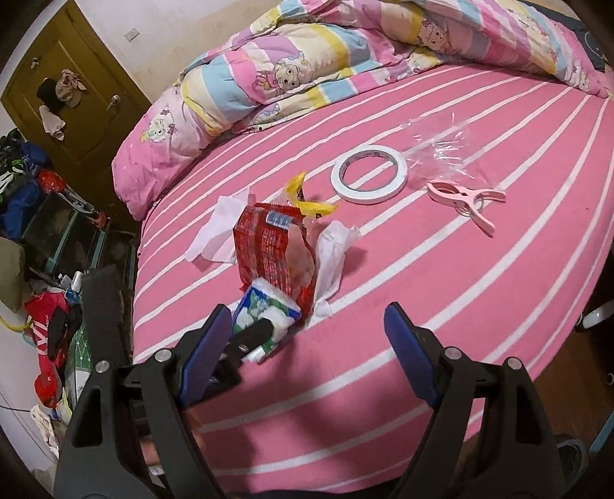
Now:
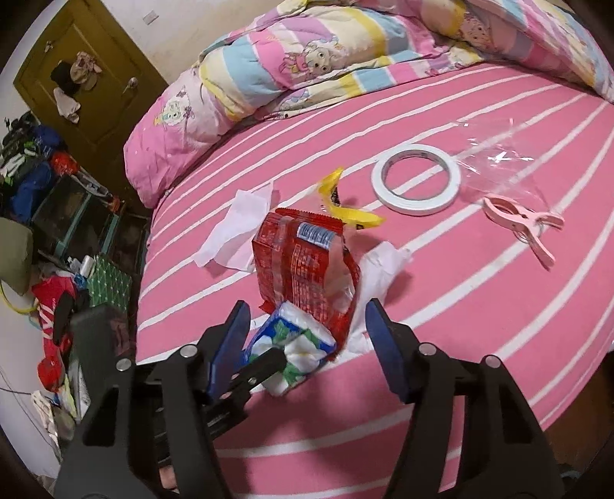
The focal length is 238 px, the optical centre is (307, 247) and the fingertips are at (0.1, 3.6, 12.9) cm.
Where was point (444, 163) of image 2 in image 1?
[393, 159]
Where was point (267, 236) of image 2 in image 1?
[244, 224]
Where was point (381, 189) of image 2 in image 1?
[339, 186]
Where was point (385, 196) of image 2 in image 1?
[343, 191]
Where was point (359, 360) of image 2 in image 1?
[324, 323]
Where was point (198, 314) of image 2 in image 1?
[190, 303]
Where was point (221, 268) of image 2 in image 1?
[207, 262]
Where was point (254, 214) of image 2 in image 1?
[234, 214]
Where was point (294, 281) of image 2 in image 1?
[265, 259]
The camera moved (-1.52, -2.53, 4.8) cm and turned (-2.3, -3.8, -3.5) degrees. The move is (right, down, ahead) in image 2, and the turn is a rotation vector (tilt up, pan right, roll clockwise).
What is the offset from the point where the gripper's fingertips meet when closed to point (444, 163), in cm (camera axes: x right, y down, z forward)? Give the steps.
Same point in image 1: (393, 159)
Lens distortion: too large to triangulate
Estimated depth ≈ 22.6 cm
Right of the camera ≈ 15.5 cm
Down from the camera ≈ -9.6 cm
From the fingertips = (right, down, depth) - fingertips = (15.5, -9.6, 22.6) - (0.1, 3.6, 12.9) = (15.4, -13.2, 9.7) cm
Is that point where the fingertips would close? no
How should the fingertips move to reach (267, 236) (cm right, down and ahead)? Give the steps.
Same point in image 1: (244, 224)
Lens distortion: small
With the camera's turn undone = (244, 224) rotated by (2.3, 3.8, 3.5) degrees = (262, 211)
Disparity in y = 211 - 236 = -25 px
Pixels from centre = 211 - 247 = -36 px
Depth = (focal length · move down - pixels from centre · move ahead) / disparity = (238 · (-2.53) - (-36) · 4.8) / (-25) = (-602.14 - (-172.8)) / (-25) = -429.34 / (-25) = 17.2 cm
Right of the camera = (x - centre x) · depth / focal length = (267 - 307) · 17.2 / 238 = -2.9 cm
Down from the camera = (y - centre y) · depth / focal length = (236 - 247) · 17.2 / 238 = -0.8 cm
From the fingertips = (right, down, depth) - fingertips = (-2.9, -0.8, 17.2) - (0.1, 3.6, 12.9) = (-3.0, -4.4, 4.3) cm
Is that point where the fingertips would close? no
